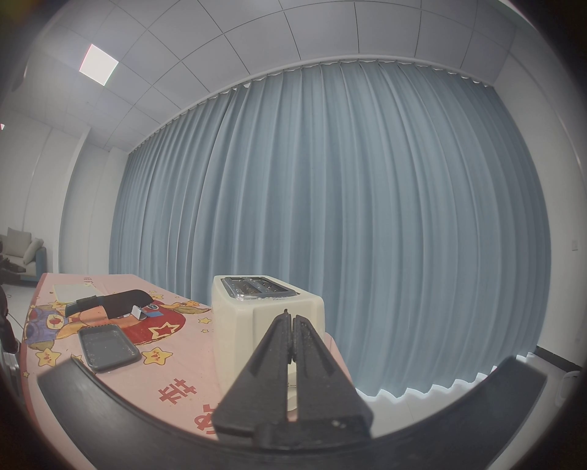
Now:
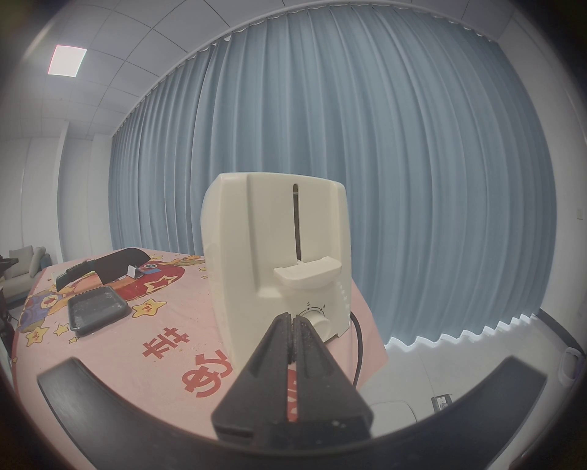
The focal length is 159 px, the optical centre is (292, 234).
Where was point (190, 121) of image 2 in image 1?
[204, 162]
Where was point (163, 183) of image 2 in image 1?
[170, 214]
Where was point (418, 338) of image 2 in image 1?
[408, 389]
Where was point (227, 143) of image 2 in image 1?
[236, 190]
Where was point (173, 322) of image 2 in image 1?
[181, 374]
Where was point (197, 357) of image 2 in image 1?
[204, 406]
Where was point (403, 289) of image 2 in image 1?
[393, 343]
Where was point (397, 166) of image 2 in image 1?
[391, 227]
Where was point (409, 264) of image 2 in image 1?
[399, 320]
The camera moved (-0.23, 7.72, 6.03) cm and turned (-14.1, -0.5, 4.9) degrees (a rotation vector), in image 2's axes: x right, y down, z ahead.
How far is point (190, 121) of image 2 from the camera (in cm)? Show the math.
Match in image 1: (204, 162)
Lens distortion: too large to triangulate
Depth ≈ 104.3 cm
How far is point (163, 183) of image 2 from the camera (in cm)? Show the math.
Match in image 1: (170, 214)
Lens distortion: too large to triangulate
Depth ≈ 127.7 cm
